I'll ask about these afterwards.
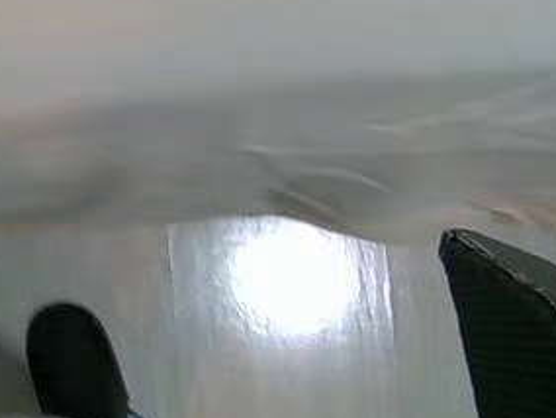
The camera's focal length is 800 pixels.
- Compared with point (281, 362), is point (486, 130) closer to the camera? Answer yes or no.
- yes
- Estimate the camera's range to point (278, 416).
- 69.3 centimetres
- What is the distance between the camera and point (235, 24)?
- 26.6 centimetres
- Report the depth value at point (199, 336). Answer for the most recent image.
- 68.4 centimetres
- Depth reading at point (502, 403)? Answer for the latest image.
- 10.2 centimetres
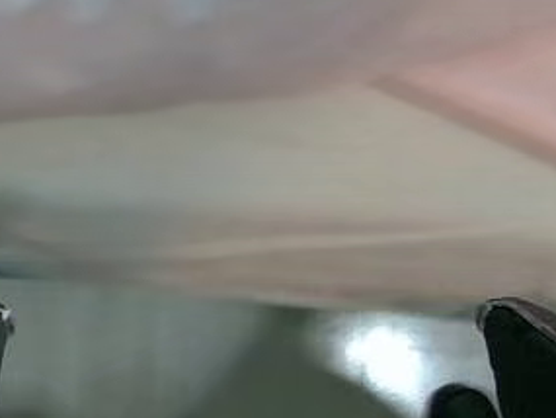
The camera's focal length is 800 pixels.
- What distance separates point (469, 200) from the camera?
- 29.3 centimetres
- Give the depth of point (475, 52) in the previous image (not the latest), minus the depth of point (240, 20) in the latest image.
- 6.9 centimetres
